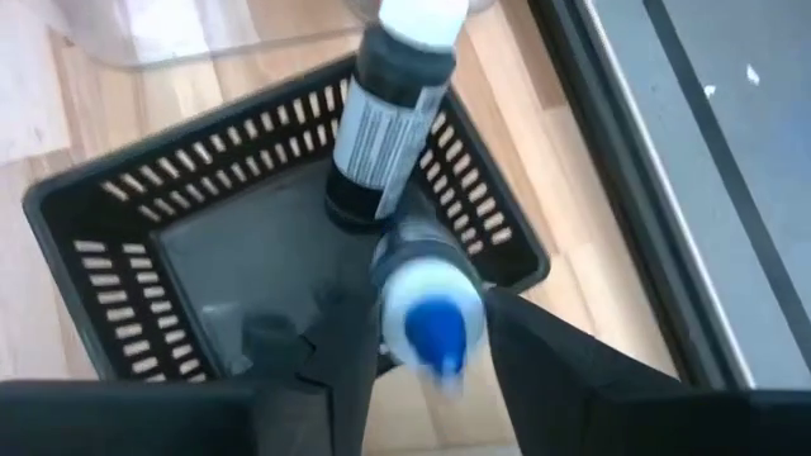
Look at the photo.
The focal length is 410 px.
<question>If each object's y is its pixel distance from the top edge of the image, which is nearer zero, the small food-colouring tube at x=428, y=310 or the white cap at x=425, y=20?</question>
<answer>The white cap</answer>
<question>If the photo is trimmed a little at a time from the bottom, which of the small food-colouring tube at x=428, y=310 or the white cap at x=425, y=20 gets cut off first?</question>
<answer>The small food-colouring tube</answer>
